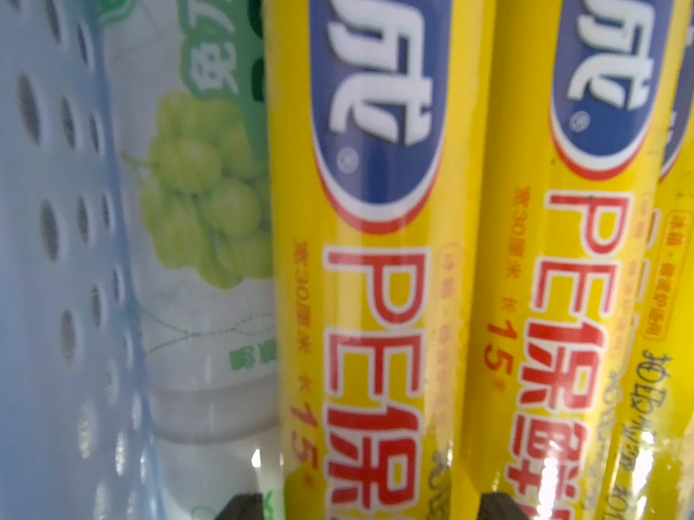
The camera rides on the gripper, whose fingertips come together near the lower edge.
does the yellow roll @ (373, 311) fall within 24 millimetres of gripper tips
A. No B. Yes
A
